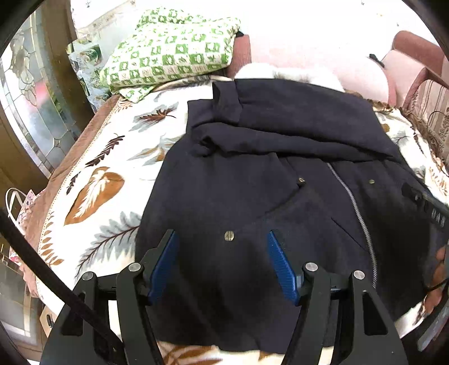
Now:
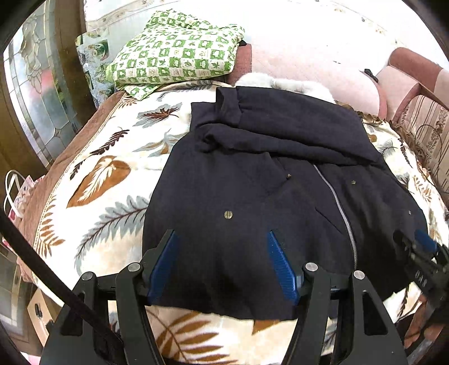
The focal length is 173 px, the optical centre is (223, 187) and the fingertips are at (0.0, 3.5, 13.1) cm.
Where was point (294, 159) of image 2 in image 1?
[305, 158]
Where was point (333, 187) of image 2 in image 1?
[349, 188]
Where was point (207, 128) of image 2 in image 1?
[204, 129]
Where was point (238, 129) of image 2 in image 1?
[239, 128]
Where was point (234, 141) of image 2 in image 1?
[234, 143]
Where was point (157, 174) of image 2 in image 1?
[150, 185]
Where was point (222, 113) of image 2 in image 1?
[219, 111]
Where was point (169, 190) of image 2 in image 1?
[164, 203]
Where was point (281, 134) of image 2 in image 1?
[288, 130]
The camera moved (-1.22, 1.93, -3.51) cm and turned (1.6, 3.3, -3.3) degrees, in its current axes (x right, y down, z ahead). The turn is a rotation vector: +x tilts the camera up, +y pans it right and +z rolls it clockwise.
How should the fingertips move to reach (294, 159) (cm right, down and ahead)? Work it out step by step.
Same point in image 1: (305, 158)
Lens distortion: small
Corrected for the turn = (305, 158) rotated by (-1.6, -3.3, 3.3) degrees = (294, 168)
Parallax in y = 168 - 159 = 9 px, too small to triangulate
Depth ≈ 30.0 cm
Right of the camera ≈ 13.3 cm
Down from the camera ≈ -5.1 cm
From the fingertips = (right, down, depth) - fingertips = (13.3, -5.1, 30.0) - (0.0, 3.5, 13.1) = (13.3, -8.6, 16.9) cm
If I closed now, would that point be between the fingertips? no
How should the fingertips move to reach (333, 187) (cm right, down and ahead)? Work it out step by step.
Same point in image 1: (349, 188)
Lens distortion: too large to triangulate
Depth ≈ 25.9 cm
Right of the camera ≈ 19.2 cm
Down from the camera ≈ 0.0 cm
From the fingertips = (right, down, depth) - fingertips = (19.2, 0.0, 25.9) - (0.0, 3.5, 13.1) = (19.2, -3.5, 12.8) cm
If I closed now, would that point be between the fingertips? no
